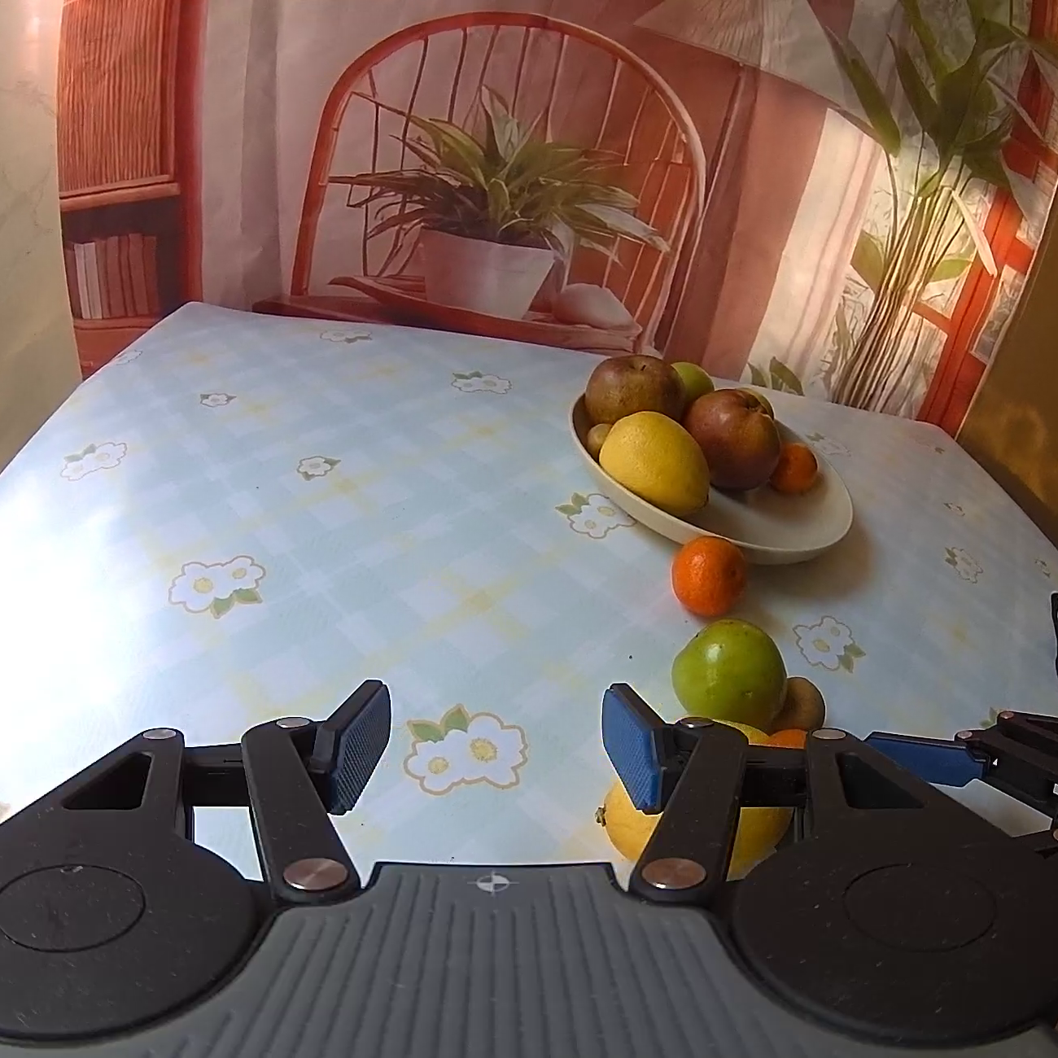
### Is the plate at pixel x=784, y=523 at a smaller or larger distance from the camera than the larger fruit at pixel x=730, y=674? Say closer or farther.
farther

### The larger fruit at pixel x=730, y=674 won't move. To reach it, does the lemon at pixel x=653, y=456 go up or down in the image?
down

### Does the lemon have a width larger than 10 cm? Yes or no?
no

